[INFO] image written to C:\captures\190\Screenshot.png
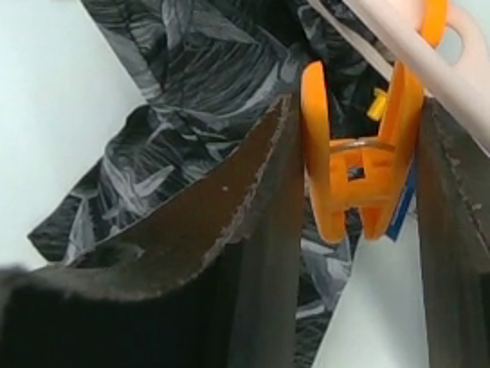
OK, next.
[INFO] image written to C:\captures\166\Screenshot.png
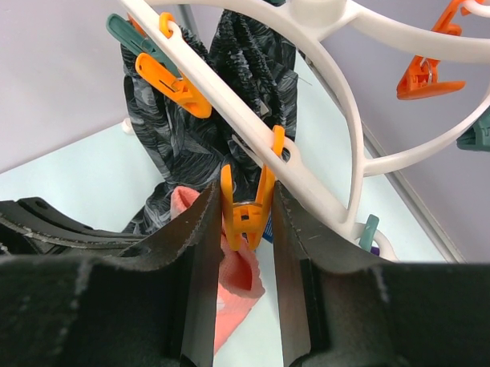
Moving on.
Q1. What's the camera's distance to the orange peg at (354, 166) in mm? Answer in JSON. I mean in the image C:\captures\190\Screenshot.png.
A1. {"value_mm": 145}

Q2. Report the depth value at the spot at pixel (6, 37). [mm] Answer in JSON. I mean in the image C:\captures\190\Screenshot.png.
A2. {"value_mm": 633}

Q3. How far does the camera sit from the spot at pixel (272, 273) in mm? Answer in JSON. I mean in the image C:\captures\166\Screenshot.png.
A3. {"value_mm": 504}

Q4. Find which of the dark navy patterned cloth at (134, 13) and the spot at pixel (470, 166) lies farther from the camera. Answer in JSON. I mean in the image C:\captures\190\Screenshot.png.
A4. {"value": "dark navy patterned cloth at (134, 13)"}

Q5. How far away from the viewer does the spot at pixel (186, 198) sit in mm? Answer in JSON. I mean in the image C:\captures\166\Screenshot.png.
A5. {"value_mm": 195}

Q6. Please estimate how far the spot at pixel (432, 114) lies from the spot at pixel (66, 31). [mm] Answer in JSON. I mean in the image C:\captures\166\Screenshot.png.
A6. {"value_mm": 531}

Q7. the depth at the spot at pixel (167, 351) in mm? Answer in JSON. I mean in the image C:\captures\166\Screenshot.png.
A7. {"value_mm": 62}

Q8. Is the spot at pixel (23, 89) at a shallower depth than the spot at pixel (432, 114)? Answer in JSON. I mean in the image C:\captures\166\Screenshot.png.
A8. {"value": false}

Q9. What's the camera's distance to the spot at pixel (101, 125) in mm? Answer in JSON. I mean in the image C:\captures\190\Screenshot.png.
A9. {"value_mm": 591}

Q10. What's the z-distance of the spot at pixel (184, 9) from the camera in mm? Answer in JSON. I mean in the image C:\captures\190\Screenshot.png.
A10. {"value_mm": 306}

